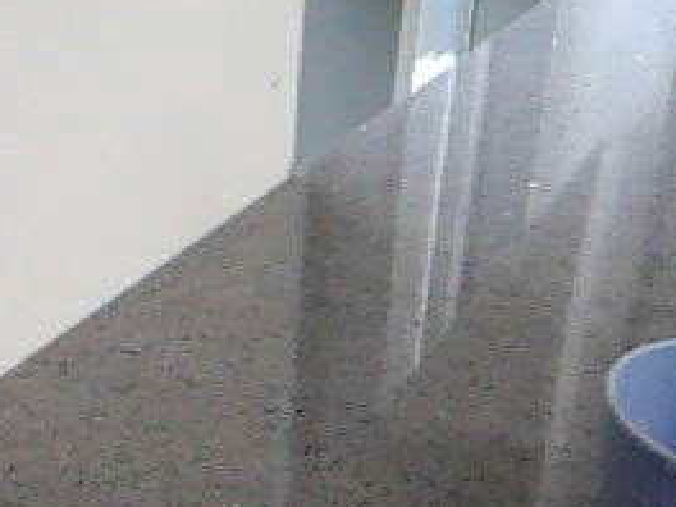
please estimate depth for point (505, 285)
=> 635mm
Quick one: depth of point (85, 428)?
=> 488mm
As seen in the photo, which lies farther from the camera: point (34, 469) or point (577, 385)?
=> Point (577, 385)
Say the depth of point (236, 393).
=> 521mm
How far apart, point to point, are point (85, 428) and point (505, 285)?
=> 240mm
Straight-line distance, point (190, 362) to point (623, 316)?
=> 215mm
Camera distance of point (623, 316)?
=> 612mm
What is the true 3D distance from point (577, 385) to point (236, 393)?
=> 150mm
